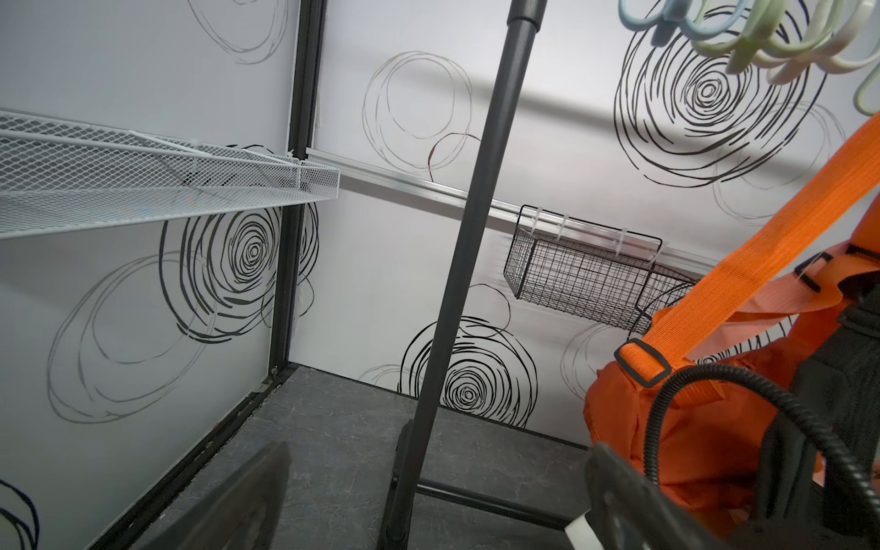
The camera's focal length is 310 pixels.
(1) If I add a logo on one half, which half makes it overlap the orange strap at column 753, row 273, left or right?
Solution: right
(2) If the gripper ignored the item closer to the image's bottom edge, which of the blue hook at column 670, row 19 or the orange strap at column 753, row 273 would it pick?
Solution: the blue hook
